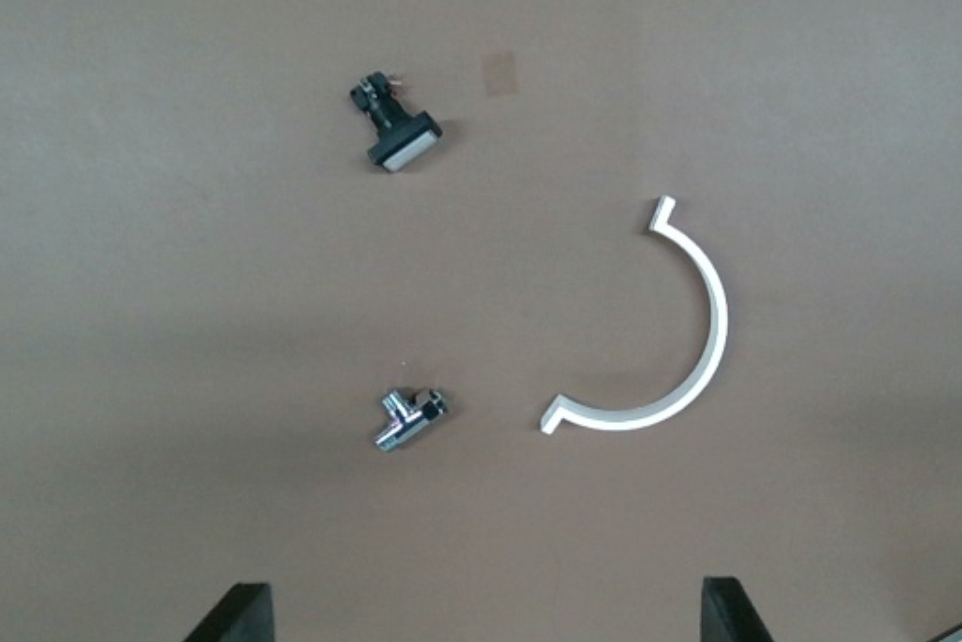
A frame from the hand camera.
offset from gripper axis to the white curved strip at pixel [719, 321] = right: 143 mm, up: 30 mm
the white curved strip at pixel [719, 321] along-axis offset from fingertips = 371 mm
